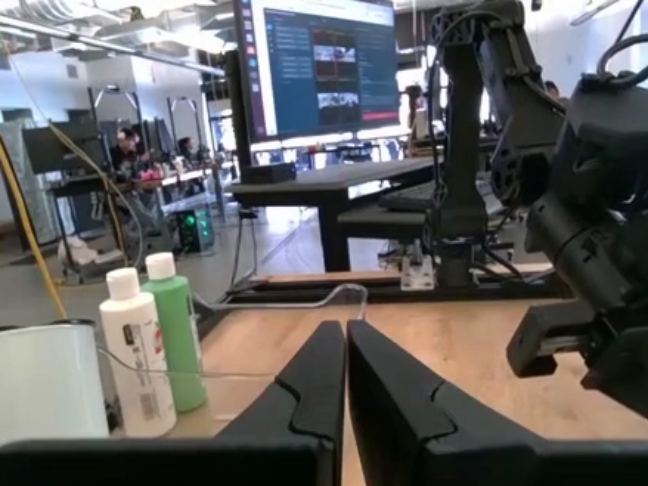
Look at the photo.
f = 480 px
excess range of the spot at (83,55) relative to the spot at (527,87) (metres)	4.44
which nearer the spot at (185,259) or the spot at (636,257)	spot at (636,257)
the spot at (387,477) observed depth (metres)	0.07
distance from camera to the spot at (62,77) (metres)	4.90
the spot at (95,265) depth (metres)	4.23
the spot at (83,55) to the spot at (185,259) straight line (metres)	2.48
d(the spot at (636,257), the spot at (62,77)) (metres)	5.75
